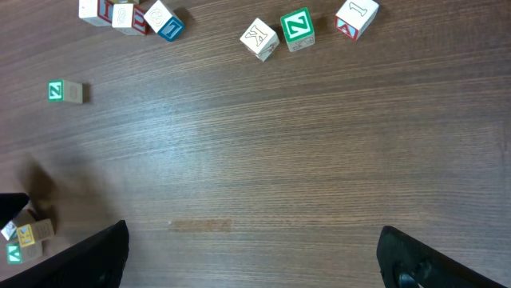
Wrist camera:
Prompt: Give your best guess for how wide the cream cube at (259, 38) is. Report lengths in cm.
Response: My estimate is 4 cm.

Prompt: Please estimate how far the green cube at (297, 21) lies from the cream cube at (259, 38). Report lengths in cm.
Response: That's roughly 4 cm.

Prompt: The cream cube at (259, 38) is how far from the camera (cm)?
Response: It's roughly 28 cm from the lens.

